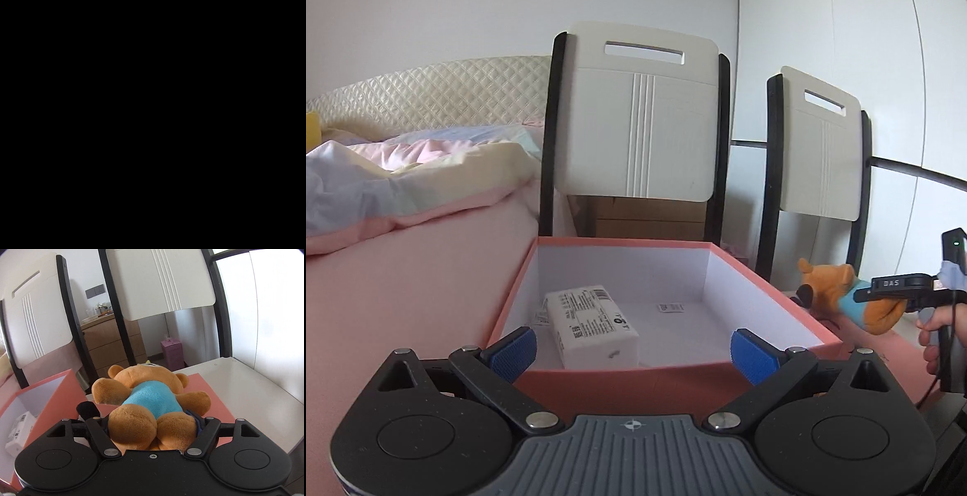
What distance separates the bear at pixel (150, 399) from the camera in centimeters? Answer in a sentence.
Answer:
In camera coordinates, the bear at pixel (150, 399) has a depth of 12.9 centimeters.
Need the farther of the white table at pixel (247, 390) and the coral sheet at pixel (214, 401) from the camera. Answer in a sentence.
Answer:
Comparing the white table at pixel (247, 390) with the coral sheet at pixel (214, 401), the object at greater depth is the white table.
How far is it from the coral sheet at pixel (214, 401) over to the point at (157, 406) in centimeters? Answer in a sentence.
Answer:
The distance separating the coral sheet at pixel (214, 401) and the point at (157, 406) is roughly 15.6 centimeters.
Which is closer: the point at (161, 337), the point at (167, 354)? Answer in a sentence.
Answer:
Of the point at (161, 337) and the point at (167, 354), nearest the camera position is the point at (167, 354).
